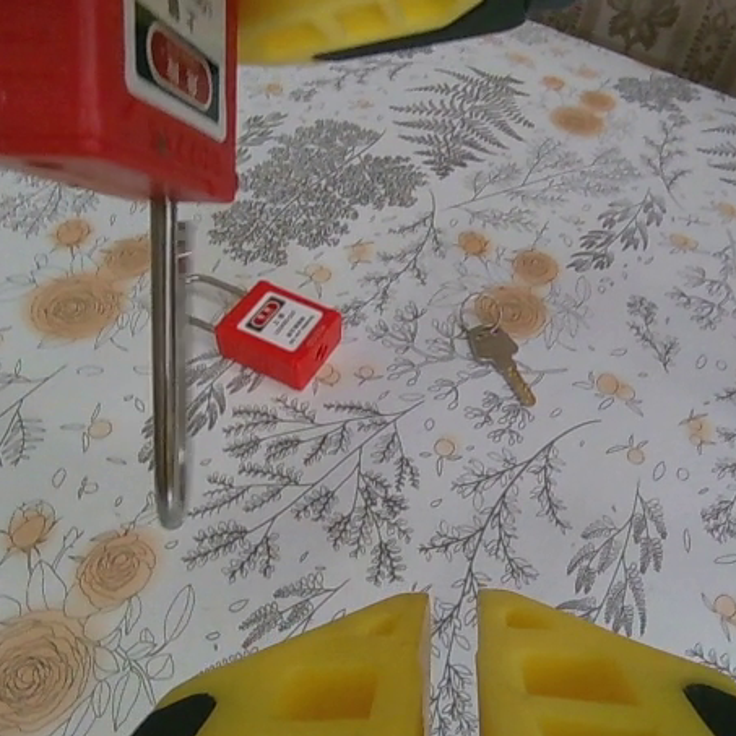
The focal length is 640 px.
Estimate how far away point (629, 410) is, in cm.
31.1
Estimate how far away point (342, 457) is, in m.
0.28
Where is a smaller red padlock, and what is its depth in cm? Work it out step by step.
Position in the image: (281, 333)
Edges: (238, 363), (274, 285)
Apparent size = sqrt((274 - 238)^2 + (363 - 285)^2) = 86 px
Real size: about 4.1 cm
Depth = focal length * real size / apparent size = 640 * 4.1 / 86 = 30.5 cm
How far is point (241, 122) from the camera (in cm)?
42.2
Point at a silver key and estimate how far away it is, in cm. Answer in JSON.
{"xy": [491, 345], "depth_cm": 32.2}
